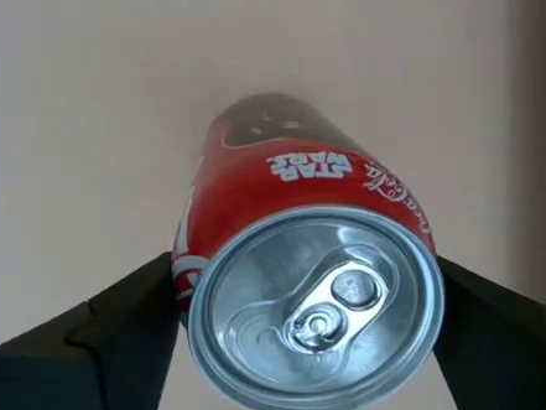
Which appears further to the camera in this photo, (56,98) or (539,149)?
(539,149)

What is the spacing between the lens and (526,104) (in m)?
0.198

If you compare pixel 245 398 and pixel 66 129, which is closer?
pixel 245 398

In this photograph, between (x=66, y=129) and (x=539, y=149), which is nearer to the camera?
(x=66, y=129)

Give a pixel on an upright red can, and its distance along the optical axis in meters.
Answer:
[311,281], 0.081 meters

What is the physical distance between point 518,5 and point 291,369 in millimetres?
187

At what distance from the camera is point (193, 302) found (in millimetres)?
80

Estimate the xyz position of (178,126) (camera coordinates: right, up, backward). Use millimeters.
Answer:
(-43, 36, -183)

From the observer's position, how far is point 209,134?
0.577 feet

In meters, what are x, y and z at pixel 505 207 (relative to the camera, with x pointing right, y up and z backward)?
(0.126, -0.001, -0.219)

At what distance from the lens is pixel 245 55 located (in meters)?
0.175

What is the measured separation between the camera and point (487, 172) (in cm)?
21.0

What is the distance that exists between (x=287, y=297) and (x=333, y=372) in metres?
0.022

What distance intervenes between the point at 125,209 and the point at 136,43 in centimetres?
7.7

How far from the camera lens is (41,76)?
16.8 cm

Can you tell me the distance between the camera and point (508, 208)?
21.9 cm

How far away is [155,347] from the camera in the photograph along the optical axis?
84 mm

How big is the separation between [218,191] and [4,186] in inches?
5.93
